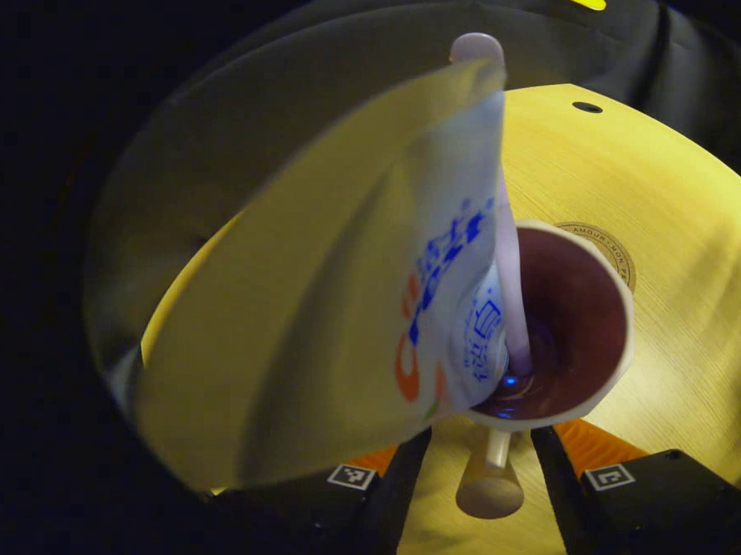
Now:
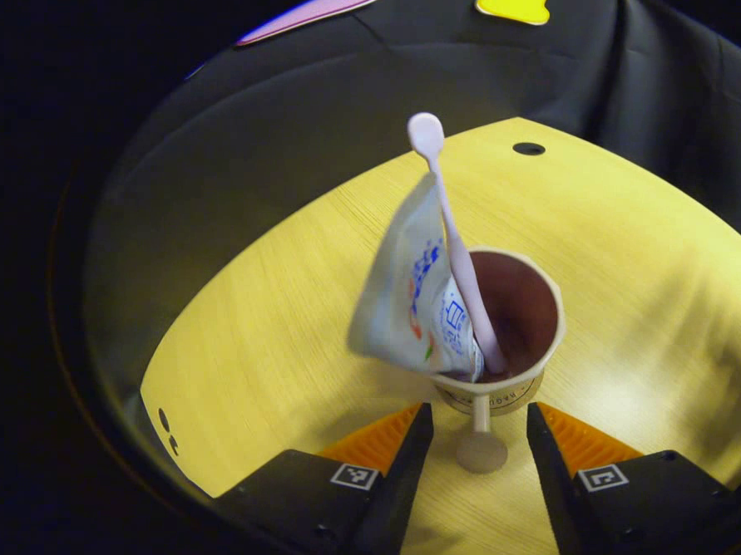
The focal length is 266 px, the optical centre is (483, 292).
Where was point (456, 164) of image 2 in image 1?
[521, 110]
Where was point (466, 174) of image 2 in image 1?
[530, 120]
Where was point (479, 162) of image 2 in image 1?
[542, 112]
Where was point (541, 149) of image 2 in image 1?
[599, 109]
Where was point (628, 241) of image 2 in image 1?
[682, 193]
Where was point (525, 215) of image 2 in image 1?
[594, 157]
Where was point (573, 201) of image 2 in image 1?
[633, 154]
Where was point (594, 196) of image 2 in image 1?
[650, 153]
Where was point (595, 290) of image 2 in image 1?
[661, 225]
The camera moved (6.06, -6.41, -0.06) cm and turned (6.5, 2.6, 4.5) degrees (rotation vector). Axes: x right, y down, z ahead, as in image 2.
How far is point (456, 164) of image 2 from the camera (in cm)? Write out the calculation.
In image 1: (521, 110)
Lens distortion: too large to triangulate
Depth ≈ 34.1 cm
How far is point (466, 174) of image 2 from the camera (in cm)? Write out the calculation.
In image 1: (530, 120)
Lens distortion: too large to triangulate
Depth ≈ 32.9 cm
